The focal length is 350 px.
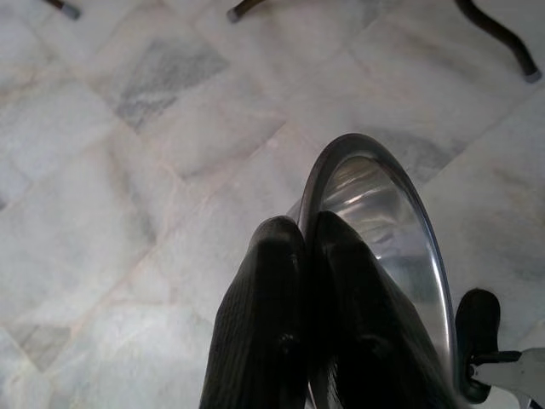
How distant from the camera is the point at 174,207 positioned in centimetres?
70.9

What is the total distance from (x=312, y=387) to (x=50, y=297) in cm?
80.1

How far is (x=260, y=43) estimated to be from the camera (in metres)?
0.767

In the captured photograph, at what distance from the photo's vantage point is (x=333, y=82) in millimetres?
741

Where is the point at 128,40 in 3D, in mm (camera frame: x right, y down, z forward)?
(-339, -385, 795)

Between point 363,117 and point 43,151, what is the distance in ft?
2.328

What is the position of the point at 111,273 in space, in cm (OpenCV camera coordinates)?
(-33.1, 13.9, 70.0)

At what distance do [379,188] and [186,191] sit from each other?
58.9cm

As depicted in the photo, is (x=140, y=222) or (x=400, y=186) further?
(x=140, y=222)

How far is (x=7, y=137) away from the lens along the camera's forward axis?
0.785 m

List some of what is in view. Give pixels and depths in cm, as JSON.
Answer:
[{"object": "steel bowl", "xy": [383, 230], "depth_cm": 18.0}]

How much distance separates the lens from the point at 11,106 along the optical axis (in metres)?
0.799

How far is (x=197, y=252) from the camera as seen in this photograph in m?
0.692

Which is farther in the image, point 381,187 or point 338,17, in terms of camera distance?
point 338,17

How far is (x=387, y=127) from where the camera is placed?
2.340 feet

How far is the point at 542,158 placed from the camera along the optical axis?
2.207ft

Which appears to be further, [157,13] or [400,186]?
[157,13]

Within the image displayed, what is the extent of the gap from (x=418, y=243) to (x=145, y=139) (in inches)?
26.75
